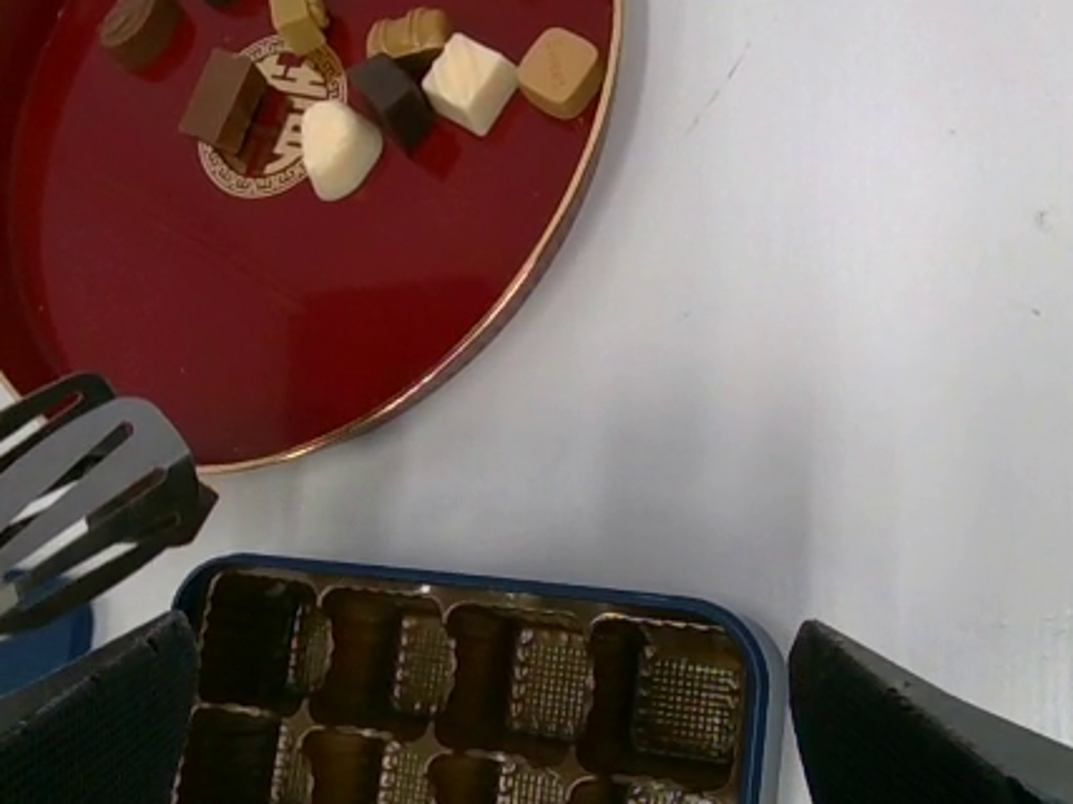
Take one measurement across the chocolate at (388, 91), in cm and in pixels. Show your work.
True size ≈ 3.2 cm
Endpoints: (365, 62), (424, 136)
Apparent size = √((424 − 365)² + (136 − 62)²) = 95 px
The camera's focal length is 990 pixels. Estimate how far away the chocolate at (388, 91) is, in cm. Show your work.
Distance from the camera = focal length × true size ÷ apparent size = 990 × 3.2 ÷ 95 = 33.3 cm
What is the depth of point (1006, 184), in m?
0.291
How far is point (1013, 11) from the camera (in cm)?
29.8
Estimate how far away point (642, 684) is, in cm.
30.2
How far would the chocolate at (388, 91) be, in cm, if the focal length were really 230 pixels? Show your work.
Distance from the camera = focal length × true size ÷ apparent size = 230 × 3.2 ÷ 95 = 7.7 cm
